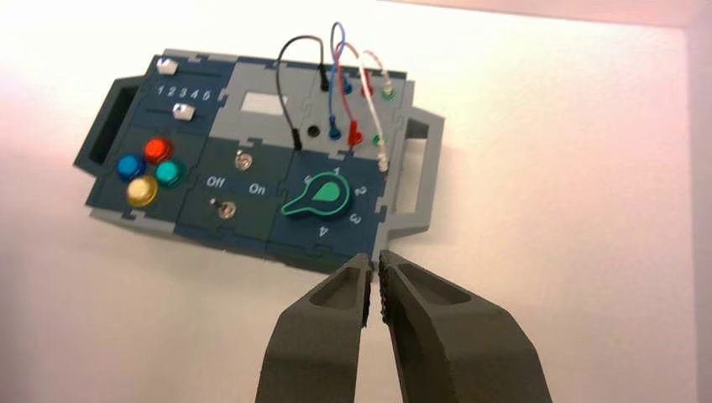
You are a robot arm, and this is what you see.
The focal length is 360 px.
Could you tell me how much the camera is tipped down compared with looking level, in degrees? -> 70 deg
